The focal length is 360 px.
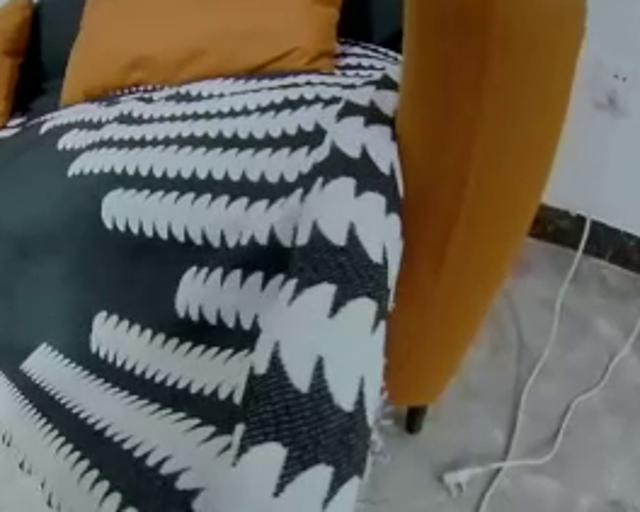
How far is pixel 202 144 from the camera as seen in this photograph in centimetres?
35.2

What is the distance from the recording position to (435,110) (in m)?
0.22

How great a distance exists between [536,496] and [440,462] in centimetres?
15.6

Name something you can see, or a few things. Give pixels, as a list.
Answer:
- white cable (520,462)

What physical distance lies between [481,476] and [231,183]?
494 millimetres

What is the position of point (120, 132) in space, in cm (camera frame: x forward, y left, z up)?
(40.9, 22.6, 16.2)

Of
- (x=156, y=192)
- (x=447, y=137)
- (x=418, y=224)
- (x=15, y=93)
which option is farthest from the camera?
(x=15, y=93)

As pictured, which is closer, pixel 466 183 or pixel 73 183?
pixel 466 183

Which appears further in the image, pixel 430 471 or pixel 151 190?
pixel 430 471

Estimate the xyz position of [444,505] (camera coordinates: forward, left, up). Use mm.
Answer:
(413, -188, -315)

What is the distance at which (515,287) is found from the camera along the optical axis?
77.6cm

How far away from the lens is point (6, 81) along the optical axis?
68.8 cm

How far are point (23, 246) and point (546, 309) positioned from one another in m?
0.91

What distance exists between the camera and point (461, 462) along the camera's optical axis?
1.528ft

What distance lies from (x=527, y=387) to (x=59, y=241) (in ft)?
2.35

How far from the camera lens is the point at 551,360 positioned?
24.68 inches

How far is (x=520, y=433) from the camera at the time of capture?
1.665 ft

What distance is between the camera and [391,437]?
0.49 meters
